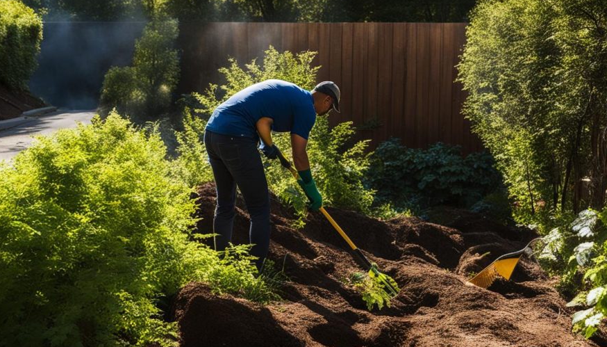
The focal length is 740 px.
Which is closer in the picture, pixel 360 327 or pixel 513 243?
pixel 360 327

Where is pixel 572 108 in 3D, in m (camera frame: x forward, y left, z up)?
(6.79, -2.45, 0.59)

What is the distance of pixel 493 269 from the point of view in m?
6.17

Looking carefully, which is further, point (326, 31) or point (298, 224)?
point (326, 31)

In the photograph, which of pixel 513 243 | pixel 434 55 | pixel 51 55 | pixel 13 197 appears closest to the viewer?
pixel 13 197

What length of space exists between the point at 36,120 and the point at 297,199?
48.9 feet

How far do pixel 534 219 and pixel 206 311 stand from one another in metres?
5.51

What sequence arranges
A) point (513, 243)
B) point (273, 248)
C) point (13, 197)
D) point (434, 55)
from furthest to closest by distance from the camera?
point (434, 55)
point (513, 243)
point (273, 248)
point (13, 197)

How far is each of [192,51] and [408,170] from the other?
5.87 metres

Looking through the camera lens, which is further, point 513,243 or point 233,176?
point 513,243

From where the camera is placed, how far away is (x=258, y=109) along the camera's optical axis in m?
5.41

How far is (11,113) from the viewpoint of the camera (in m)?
20.6

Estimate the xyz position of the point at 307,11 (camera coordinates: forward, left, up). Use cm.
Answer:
(2655, -14, 577)

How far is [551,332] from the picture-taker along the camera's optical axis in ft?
16.0

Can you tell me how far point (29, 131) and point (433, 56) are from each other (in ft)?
29.0

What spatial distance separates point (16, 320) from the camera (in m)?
3.55

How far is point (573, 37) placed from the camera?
256 inches

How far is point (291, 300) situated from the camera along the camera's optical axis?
5.32 meters

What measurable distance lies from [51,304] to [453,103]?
11244mm

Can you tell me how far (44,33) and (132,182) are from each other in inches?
1076

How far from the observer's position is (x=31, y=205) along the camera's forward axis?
3681mm

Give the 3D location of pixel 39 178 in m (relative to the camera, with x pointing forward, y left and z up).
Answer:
(3.94, 1.40, -0.03)

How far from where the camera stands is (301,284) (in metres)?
5.78
